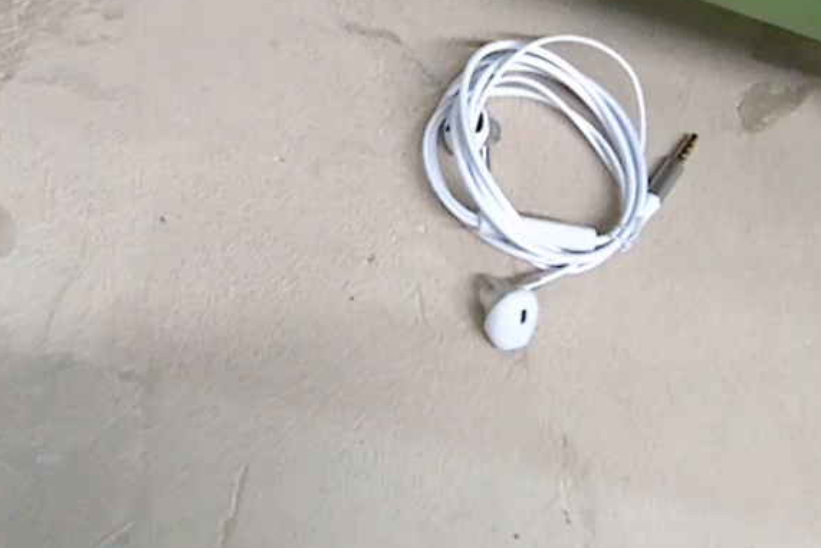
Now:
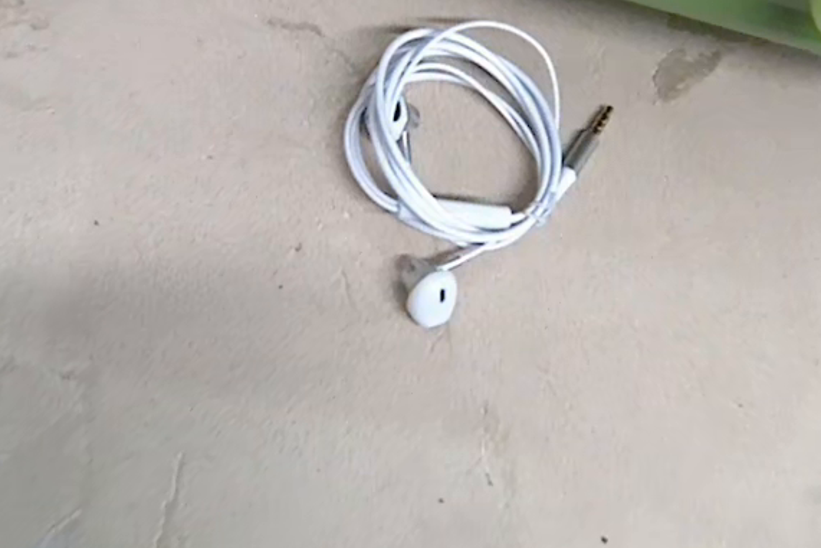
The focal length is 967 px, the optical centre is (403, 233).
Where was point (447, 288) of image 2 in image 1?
[528, 309]
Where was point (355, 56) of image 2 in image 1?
[433, 67]
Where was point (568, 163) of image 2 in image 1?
[653, 189]
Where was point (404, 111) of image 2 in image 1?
[486, 124]
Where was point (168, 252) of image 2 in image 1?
[237, 254]
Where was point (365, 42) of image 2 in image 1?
[444, 53]
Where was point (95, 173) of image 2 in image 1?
[164, 168]
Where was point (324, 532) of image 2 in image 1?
out of view
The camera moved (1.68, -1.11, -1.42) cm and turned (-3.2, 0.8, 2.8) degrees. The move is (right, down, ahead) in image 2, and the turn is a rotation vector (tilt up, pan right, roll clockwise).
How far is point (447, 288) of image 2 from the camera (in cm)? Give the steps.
Same point in image 1: (528, 309)
Lens distortion: small
With the camera's turn undone = (528, 309) rotated by (3.2, -0.8, -2.8) degrees = (516, 249)
Shift in x = 516 - 447 = 69 px
Pixels from centre = 516 - 403 = 113 px
Depth = (focal length × move right - pixels from centre × move ahead) / shift = (967 × 1.68 - 113 × (-1.42)) / 69 = (1624.56 - (-160.46)) / 69 = 1785.02 / 69 = 25.9 cm
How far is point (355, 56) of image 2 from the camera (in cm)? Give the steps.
Same point in image 1: (433, 67)
Lens distortion: small, but non-square pixels can throw off triangulation
Estimated depth ≈ 29.6 cm
